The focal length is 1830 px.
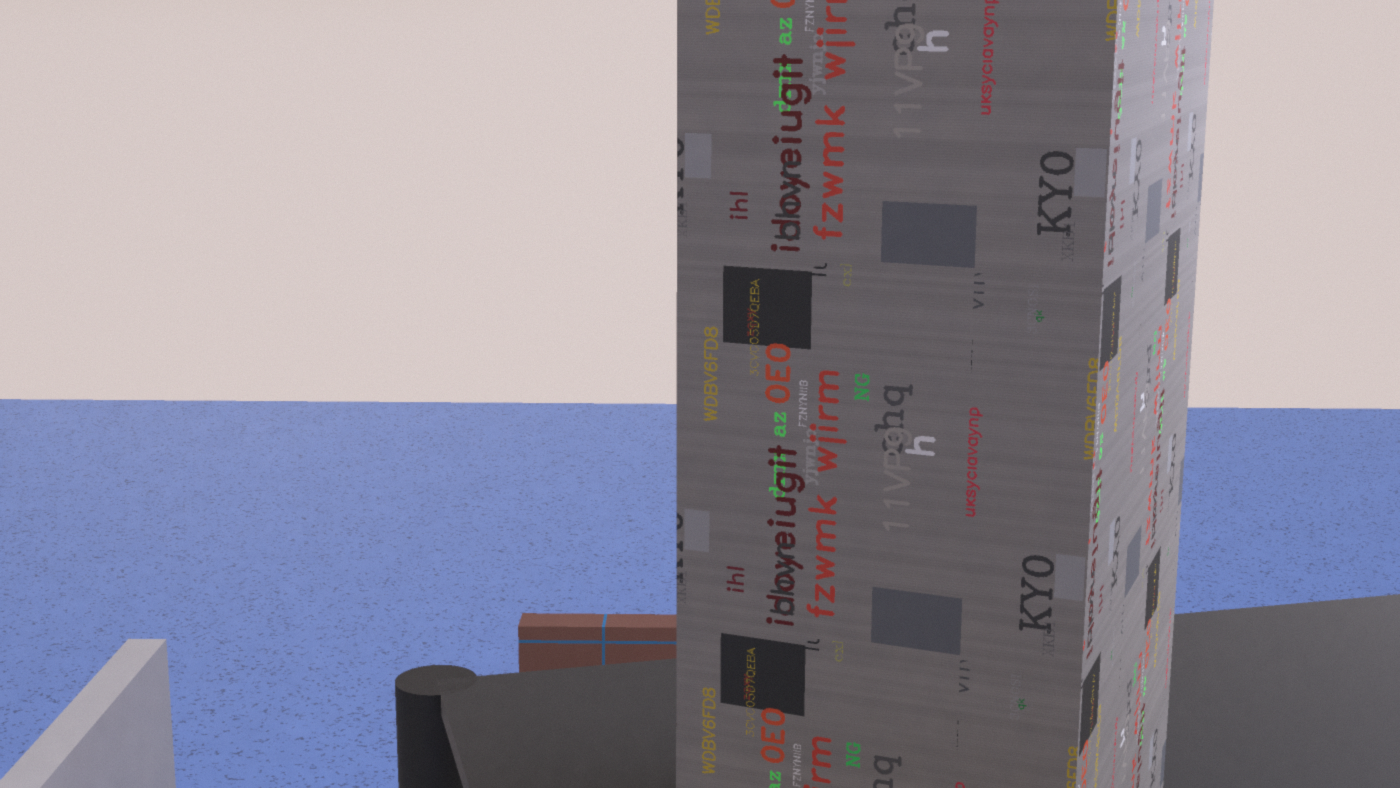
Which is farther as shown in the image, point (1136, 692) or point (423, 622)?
point (423, 622)

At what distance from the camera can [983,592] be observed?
27.3 centimetres

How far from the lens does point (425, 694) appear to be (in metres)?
0.429

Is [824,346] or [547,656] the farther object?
[547,656]

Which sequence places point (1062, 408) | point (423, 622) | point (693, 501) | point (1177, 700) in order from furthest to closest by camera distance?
point (423, 622) > point (1177, 700) > point (693, 501) > point (1062, 408)

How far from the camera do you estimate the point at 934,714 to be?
280 millimetres

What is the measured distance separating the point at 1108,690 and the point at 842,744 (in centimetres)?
4.5

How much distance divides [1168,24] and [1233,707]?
0.193 m

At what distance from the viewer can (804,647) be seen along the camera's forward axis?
0.286 metres

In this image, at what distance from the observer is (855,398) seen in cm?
27.4

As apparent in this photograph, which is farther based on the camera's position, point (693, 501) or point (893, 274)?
point (693, 501)

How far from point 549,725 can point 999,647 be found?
0.535 ft

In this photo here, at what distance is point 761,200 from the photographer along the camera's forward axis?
0.274 metres

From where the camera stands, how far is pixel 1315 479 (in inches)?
161.55

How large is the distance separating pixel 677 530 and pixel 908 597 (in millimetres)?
39

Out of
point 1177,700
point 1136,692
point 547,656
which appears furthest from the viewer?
point 547,656

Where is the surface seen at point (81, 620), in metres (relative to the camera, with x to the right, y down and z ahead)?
(-1.073, 0.393, 3.172)

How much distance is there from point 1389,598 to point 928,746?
0.266m

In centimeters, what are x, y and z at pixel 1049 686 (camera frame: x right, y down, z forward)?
(5.2, 4.3, 27.2)

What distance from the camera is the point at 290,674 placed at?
293.0 cm

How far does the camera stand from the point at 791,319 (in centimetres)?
27.6

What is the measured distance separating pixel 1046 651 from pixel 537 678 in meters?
0.194

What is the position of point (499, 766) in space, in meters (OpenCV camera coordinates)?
(-0.043, 0.079, 0.390)
